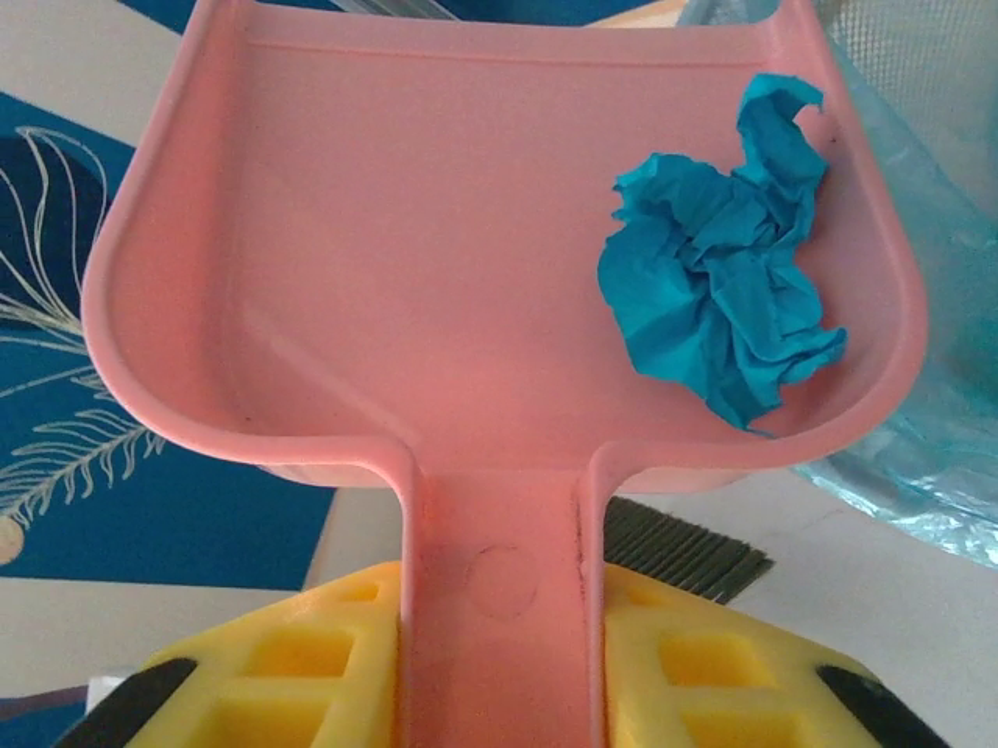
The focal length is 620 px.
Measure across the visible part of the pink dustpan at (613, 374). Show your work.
Actual size: about 12.0 cm
Endpoints: (102, 374), (914, 374)
Size in pixels = 914 - 102 = 812 px
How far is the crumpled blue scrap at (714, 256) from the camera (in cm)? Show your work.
Actual size: about 4.1 cm
Endpoints: (598, 268), (797, 248)
Size in pixels = sqrt((797 - 598)^2 + (268 - 248)^2) = 200 px
Depth = focal length * actual size / size in pixels = 620 * 4.1 / 200 = 12.7 cm
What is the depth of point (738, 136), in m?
0.152
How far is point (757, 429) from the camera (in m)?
0.119
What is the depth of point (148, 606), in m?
0.628
